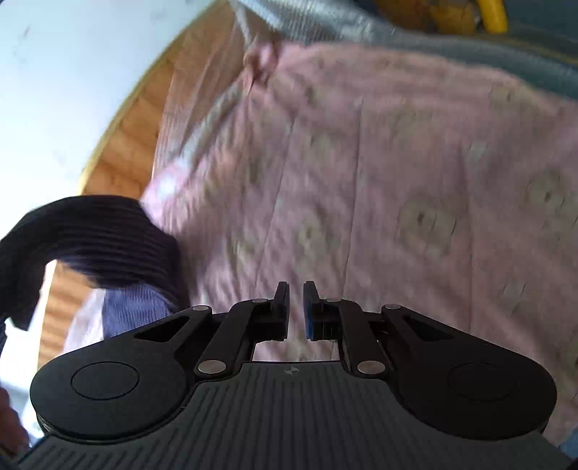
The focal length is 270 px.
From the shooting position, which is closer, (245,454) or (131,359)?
(245,454)

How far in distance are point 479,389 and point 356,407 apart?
0.031m

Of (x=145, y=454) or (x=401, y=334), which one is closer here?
(x=145, y=454)

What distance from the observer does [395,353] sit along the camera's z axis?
0.069 m

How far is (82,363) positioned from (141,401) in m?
0.024

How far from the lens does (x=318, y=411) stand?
4.8 centimetres

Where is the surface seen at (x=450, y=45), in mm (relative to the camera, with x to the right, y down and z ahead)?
(255, -330, 289)

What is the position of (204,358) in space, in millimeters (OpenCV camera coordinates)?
(-23, 29, 62)

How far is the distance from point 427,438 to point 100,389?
0.241ft

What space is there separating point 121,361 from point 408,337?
80 millimetres

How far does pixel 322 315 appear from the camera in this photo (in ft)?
0.320

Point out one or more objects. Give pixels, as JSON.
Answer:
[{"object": "dark navy garment", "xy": [90, 235]}, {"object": "grey blanket", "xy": [361, 28]}, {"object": "pink patterned bedsheet", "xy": [379, 180]}]

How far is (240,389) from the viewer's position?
0.054 metres

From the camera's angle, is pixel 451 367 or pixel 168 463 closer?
pixel 168 463

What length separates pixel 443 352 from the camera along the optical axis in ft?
0.200

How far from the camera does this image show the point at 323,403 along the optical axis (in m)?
0.050

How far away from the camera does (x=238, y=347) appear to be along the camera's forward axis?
69 millimetres

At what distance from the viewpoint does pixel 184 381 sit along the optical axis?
5.3 cm
